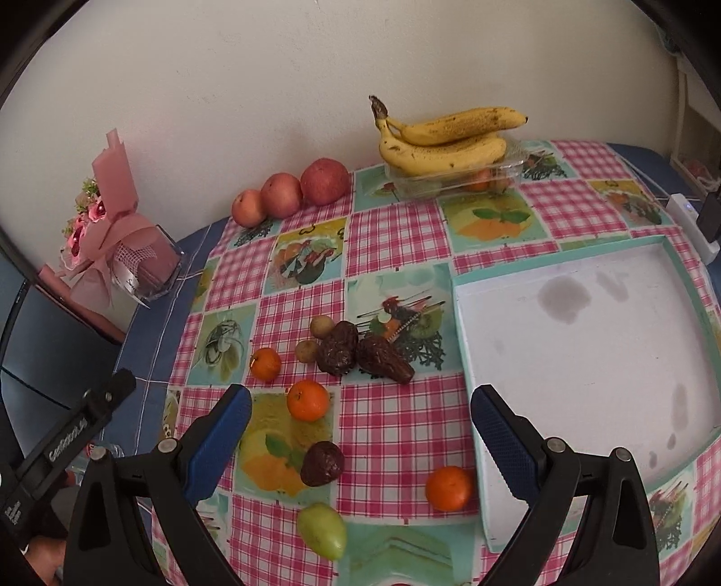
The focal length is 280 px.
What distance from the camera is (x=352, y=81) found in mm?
318

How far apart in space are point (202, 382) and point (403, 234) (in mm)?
321

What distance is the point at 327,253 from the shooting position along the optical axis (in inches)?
13.72

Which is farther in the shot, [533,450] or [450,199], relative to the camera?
[450,199]

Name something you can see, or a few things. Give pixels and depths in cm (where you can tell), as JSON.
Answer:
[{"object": "green fruit", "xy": [321, 528], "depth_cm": 15.8}, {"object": "clear plastic box", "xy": [455, 182]}, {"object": "pink bouquet", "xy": [113, 226]}]

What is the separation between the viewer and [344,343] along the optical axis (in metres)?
0.25

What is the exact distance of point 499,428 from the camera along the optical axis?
8.0 cm

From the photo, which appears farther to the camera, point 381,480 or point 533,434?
point 381,480

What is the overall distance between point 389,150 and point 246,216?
0.908 feet

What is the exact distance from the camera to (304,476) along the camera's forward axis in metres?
0.20

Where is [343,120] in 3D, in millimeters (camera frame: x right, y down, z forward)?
(-26, -311, 376)

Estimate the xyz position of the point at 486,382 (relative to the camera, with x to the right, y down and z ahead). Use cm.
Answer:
(10.4, 6.0, 20.5)

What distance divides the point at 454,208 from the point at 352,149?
0.731 feet

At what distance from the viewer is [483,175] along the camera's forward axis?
0.900 feet

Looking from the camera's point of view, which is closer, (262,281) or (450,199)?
(450,199)

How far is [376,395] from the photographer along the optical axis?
0.24m

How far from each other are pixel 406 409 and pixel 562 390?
5.36 inches

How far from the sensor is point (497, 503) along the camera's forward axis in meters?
0.15
